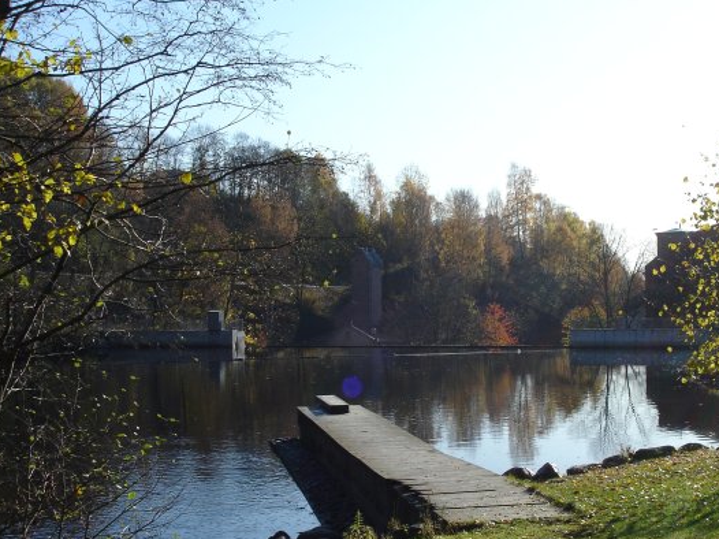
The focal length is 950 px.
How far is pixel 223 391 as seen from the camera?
39247mm

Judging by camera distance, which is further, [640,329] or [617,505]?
[640,329]

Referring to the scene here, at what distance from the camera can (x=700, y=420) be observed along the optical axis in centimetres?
2909

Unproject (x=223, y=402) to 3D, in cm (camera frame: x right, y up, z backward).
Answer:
(-507, -500, -3579)

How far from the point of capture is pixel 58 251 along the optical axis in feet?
20.6

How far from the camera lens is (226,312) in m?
10.5

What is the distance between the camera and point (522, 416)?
102 ft

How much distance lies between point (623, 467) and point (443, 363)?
115 feet

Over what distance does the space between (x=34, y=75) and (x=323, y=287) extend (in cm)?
254

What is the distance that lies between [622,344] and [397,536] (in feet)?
172

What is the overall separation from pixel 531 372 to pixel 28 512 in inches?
1525

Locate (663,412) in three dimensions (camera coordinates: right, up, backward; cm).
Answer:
(1045, -490, -3184)

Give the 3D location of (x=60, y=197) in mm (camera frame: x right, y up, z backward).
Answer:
(-2039, 485, -6724)

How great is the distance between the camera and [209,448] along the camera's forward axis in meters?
25.9

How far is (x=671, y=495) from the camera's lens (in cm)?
1328

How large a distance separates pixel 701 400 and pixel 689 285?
12.9 m

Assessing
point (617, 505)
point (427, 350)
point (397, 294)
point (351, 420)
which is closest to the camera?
point (617, 505)

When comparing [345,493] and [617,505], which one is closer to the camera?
[617,505]

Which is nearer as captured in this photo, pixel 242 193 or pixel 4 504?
pixel 4 504

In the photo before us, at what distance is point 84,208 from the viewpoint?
6563 millimetres

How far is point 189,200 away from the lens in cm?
893

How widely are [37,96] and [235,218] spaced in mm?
5003

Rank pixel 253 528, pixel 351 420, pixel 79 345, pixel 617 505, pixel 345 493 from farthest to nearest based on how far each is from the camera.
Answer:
pixel 351 420, pixel 345 493, pixel 253 528, pixel 617 505, pixel 79 345
